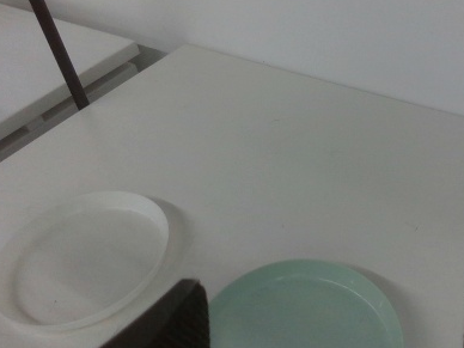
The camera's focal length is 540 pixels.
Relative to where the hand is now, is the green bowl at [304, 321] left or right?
From what I can see, left.

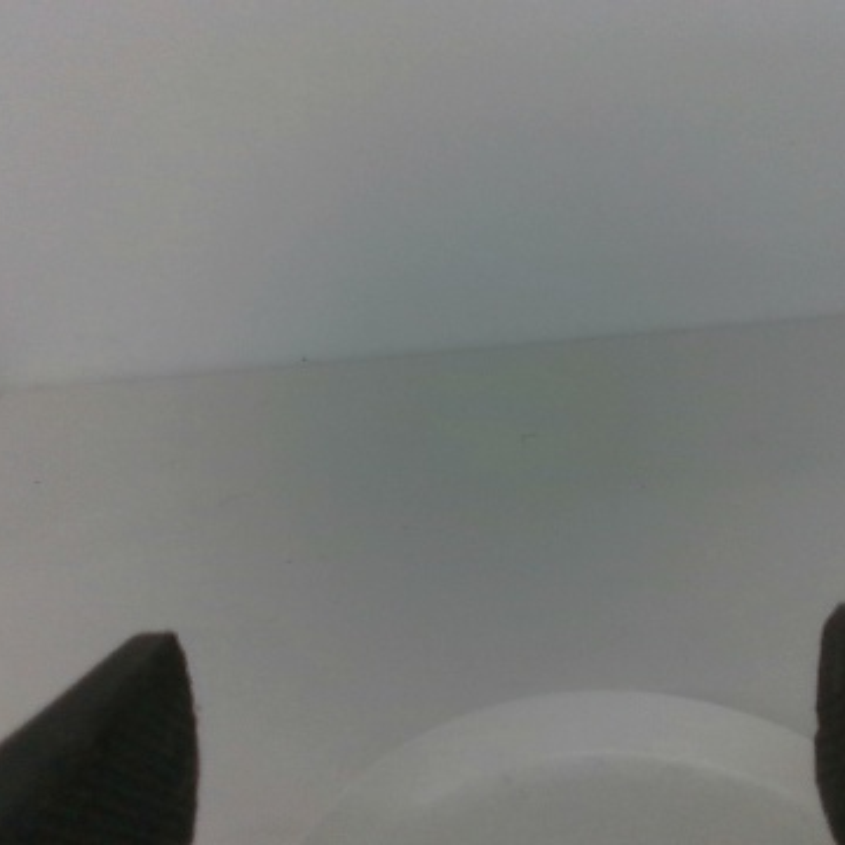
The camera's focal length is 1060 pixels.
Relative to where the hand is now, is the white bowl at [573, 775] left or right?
From what I can see, right.

